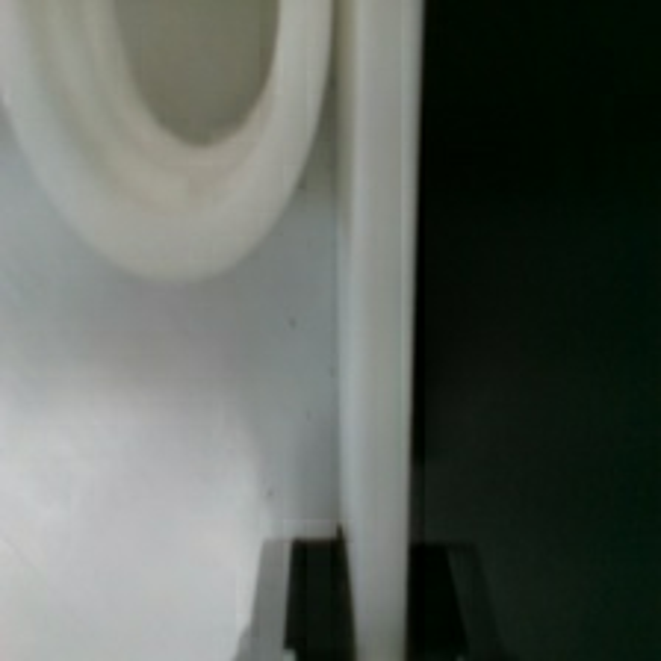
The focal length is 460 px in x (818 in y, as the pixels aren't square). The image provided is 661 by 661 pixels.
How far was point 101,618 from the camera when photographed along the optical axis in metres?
0.115

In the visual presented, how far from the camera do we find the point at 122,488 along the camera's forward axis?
109mm

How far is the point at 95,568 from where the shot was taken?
0.113 m

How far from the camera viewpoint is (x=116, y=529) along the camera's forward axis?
0.111m

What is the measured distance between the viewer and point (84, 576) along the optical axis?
0.113 meters

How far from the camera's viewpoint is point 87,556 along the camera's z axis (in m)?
0.112
